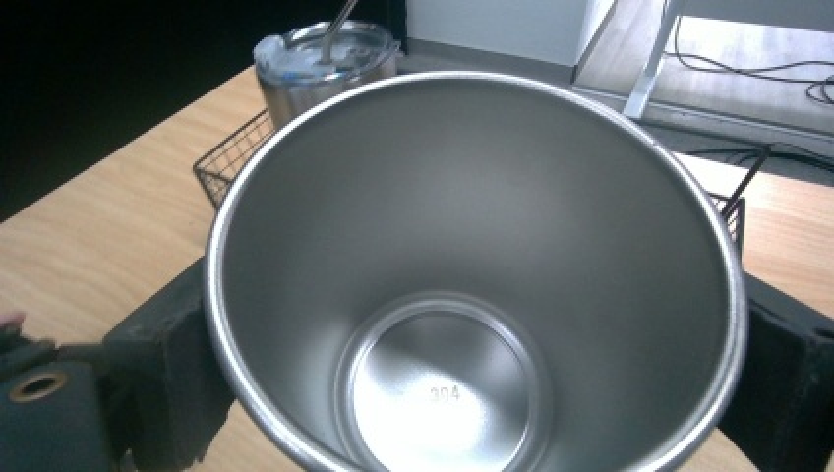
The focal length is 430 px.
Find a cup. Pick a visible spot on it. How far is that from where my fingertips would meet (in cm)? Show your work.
Where the fingertips would meet: pixel (450, 260), depth ≈ 11.2 cm
Cup: pixel (473, 286), depth ≈ 11.7 cm
Forward = object depth - fingertip depth = 11.7 - 11.2 = 0.5 cm
Right of the fingertips ≈ 0.7 cm
Down from the fingertips ≈ 0.7 cm
Straight-line distance = sqrt(forward^2 + right^2 + down^2) = sqrt(0.5^2 + 0.7^2 + 0.7^2) = 1.1 cm
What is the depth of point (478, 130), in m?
0.095
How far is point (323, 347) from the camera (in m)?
0.098
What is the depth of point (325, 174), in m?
0.089
